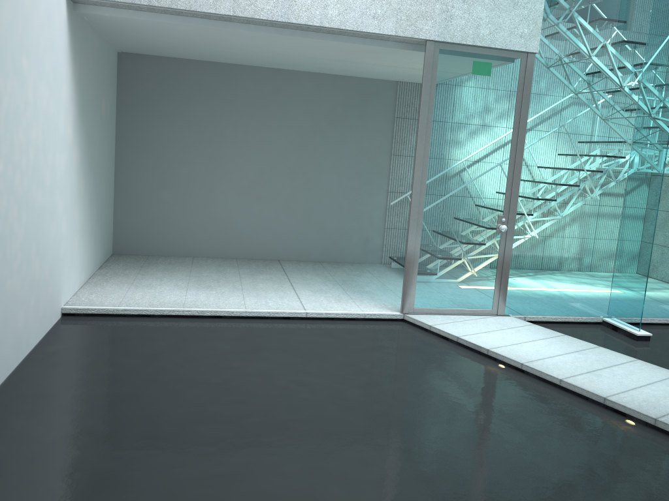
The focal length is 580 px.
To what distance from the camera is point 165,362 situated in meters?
3.28

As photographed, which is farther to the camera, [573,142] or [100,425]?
[573,142]

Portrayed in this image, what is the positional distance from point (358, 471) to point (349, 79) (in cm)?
458

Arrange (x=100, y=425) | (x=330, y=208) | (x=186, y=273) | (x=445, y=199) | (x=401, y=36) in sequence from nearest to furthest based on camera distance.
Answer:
1. (x=100, y=425)
2. (x=401, y=36)
3. (x=445, y=199)
4. (x=186, y=273)
5. (x=330, y=208)

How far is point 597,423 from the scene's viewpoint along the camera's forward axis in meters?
2.91

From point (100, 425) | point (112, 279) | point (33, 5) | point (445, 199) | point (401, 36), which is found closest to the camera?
point (100, 425)

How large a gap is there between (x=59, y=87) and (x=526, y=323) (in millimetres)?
3673

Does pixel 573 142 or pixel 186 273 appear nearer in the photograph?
pixel 573 142

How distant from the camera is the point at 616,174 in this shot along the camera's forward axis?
4660 millimetres

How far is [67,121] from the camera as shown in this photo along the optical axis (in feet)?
12.7

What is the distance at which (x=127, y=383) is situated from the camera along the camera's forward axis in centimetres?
295

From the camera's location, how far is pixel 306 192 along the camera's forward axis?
619 cm

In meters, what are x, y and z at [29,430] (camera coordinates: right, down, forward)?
(-1.28, 0.84, 2.42)

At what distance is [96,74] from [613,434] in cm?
441

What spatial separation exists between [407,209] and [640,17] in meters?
2.86

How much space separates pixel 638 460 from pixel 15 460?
2.59 meters

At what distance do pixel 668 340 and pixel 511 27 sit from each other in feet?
8.86

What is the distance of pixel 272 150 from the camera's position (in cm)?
605

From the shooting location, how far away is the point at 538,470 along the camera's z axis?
7.92 ft

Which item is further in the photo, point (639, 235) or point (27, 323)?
point (639, 235)

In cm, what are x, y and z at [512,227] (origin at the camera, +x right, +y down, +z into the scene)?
(139, -2, 454)

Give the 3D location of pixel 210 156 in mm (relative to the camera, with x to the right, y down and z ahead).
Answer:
(-1269, -762, 5935)

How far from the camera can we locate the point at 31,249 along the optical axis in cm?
323
